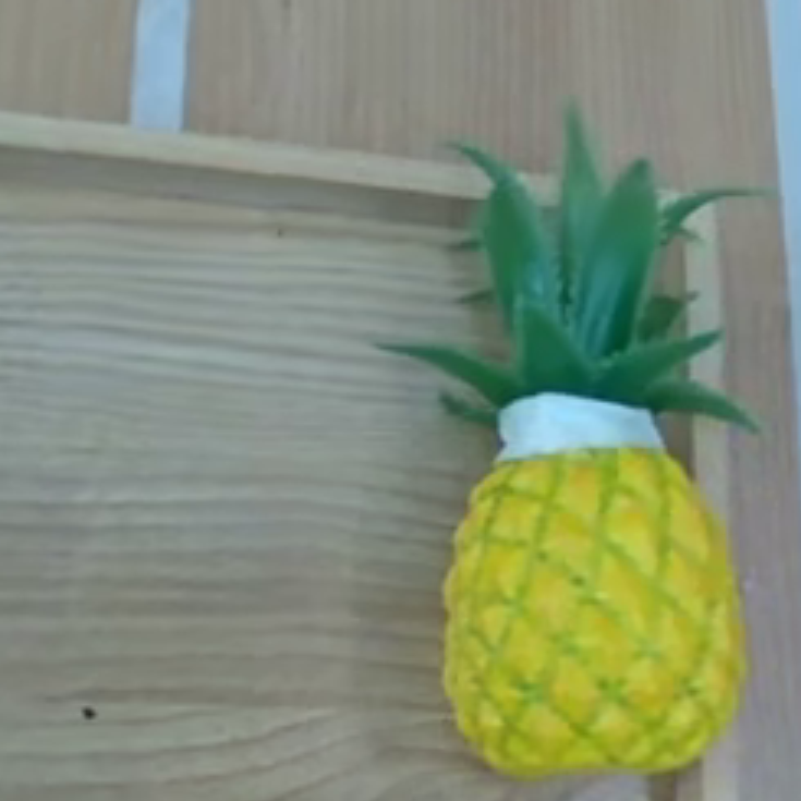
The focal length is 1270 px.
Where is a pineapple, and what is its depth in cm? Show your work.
Position in the image: (596, 639)
Edge pixels: (560, 181), (585, 769)
Size in pixels = sqrt((585 - 560)**2 + (769 - 181)**2) = 589 px
Actual size ~ 11.4 cm
Depth = focal length * actual size / size in pixels = 1270 * 11.4 / 589 = 24.6 cm
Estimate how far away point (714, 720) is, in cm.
23.2
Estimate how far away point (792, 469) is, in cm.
31.3
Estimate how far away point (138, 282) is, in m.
0.281
